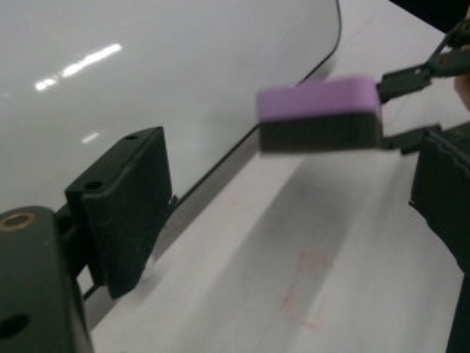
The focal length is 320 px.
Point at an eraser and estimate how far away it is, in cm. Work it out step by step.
Location: (319, 113)
Edges: (259, 119), (379, 111)
Size in pixels = √((379 − 259)² + (119 − 111)²) = 120 px
True size ≈ 5.2 cm
Distance = focal length × true size / size in pixels = 320 × 5.2 / 120 = 13.9 cm
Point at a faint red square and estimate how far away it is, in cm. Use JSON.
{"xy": [307, 290], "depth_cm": 21.1}
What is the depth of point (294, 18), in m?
0.252
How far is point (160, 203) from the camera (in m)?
0.097
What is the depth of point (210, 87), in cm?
19.6
